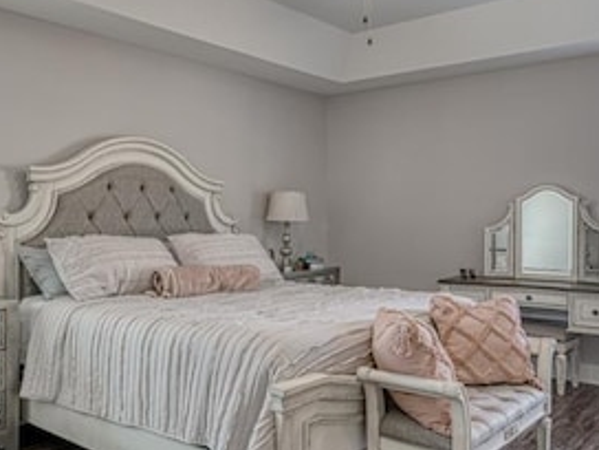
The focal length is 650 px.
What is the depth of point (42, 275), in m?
3.807
